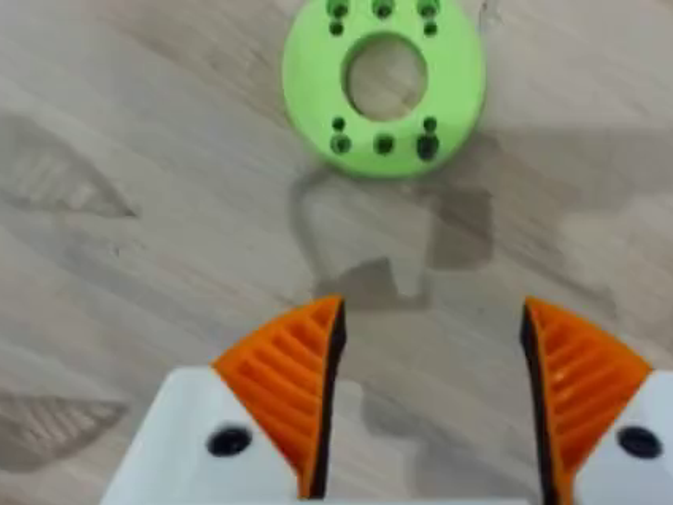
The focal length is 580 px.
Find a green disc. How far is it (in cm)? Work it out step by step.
Location: (399, 148)
Edges: (284, 88), (484, 88)
Span in pixels = 484 - 284 = 200 px
Physical span ≈ 8.6 cm
Distance = focal length · physical span / span in pixels = 580 · 8.6 / 200 = 24.9 cm
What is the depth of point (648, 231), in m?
0.281
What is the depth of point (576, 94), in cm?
26.8
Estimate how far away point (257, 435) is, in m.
0.137
